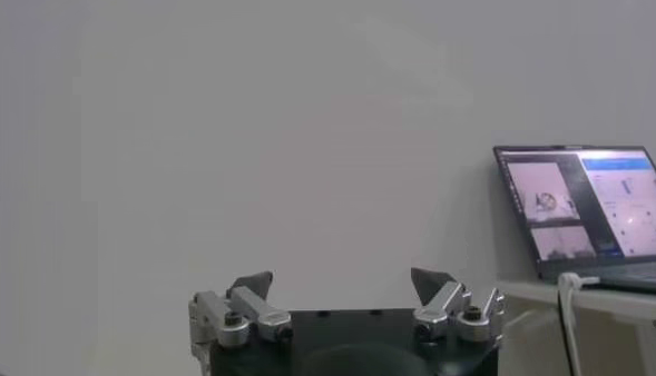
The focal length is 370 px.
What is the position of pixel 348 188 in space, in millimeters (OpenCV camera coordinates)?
(35, 1, 635)

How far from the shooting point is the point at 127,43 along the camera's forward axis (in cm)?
59.4

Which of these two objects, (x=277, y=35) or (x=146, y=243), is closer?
(x=146, y=243)

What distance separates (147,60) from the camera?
0.597m

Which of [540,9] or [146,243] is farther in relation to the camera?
[540,9]

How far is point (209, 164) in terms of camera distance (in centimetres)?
59.4

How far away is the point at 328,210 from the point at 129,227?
12.19 inches

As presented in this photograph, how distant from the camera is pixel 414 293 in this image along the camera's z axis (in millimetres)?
634

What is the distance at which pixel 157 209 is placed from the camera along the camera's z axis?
0.569m

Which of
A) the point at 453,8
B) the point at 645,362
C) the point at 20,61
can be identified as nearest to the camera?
the point at 645,362

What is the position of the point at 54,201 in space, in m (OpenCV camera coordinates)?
(-0.405, 0.021, 0.542)

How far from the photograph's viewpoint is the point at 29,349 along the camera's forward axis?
0.513 m

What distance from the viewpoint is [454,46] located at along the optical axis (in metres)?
0.717

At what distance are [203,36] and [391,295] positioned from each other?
21.30 inches

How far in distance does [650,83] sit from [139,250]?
109.8 cm

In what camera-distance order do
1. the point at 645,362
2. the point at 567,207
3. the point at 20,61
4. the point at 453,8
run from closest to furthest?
the point at 645,362
the point at 20,61
the point at 567,207
the point at 453,8

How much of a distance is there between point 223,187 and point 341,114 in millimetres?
238

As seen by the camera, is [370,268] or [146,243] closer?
[146,243]

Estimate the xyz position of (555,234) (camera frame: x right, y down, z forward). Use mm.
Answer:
(392, 80, 621)

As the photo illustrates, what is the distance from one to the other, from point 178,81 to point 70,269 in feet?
1.079

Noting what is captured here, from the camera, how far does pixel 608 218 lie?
0.657 m

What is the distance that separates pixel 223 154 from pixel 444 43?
46.9 centimetres

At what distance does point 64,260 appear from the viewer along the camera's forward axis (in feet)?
1.754
